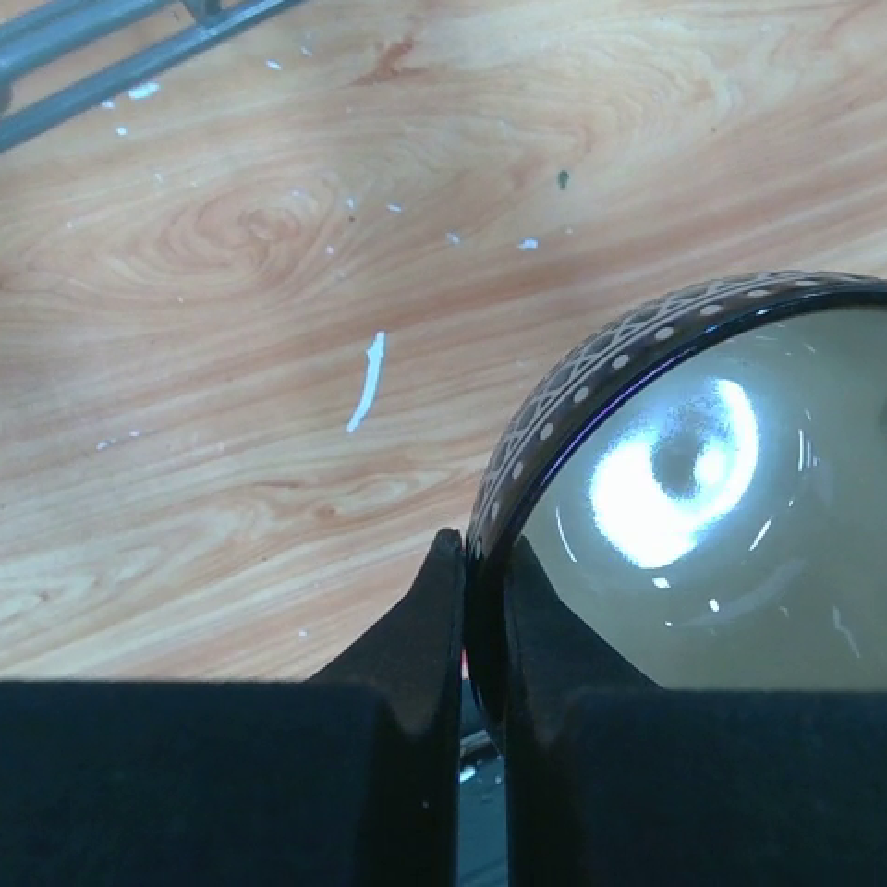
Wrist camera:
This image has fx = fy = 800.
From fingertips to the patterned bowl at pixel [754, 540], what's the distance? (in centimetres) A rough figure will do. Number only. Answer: 6
